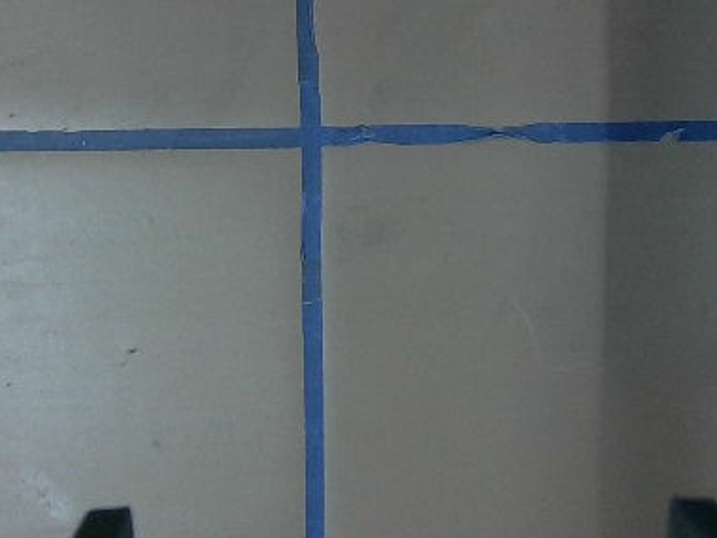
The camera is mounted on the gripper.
How far from the camera would you say the surface at (50, 53) is?
417 mm
How far from the camera would you say the surface at (285, 172) is?
435 mm
How far from the camera would you say the surface at (29, 316) is?
449 mm
How far from the camera would you say the surface at (221, 480) is?
475 mm
